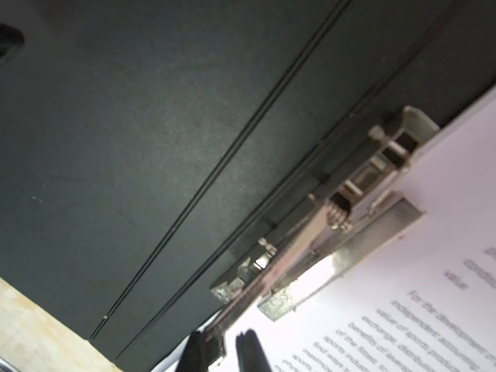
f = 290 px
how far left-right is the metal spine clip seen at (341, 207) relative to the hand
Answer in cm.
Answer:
3.7 cm right
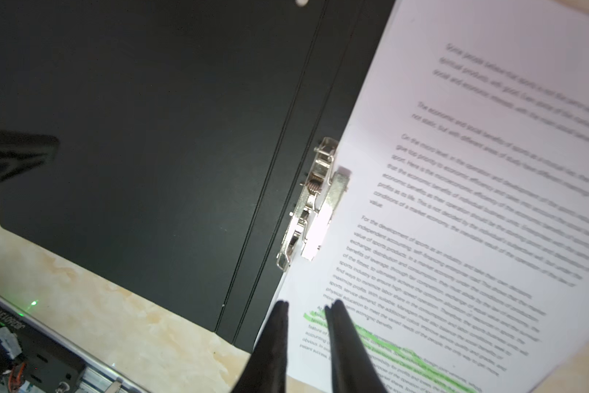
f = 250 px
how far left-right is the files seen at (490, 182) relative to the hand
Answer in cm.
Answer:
11.8 cm right
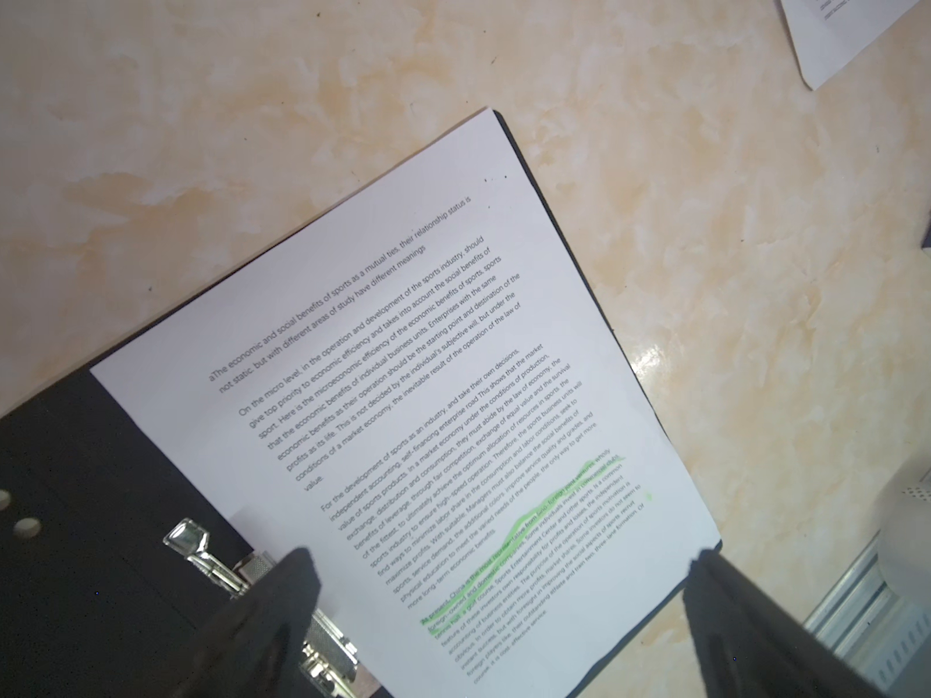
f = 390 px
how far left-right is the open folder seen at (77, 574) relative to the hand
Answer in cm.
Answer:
18.0 cm left
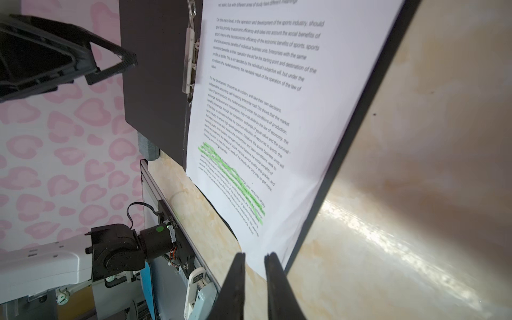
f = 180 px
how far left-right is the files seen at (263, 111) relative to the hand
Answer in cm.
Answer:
1.1 cm right
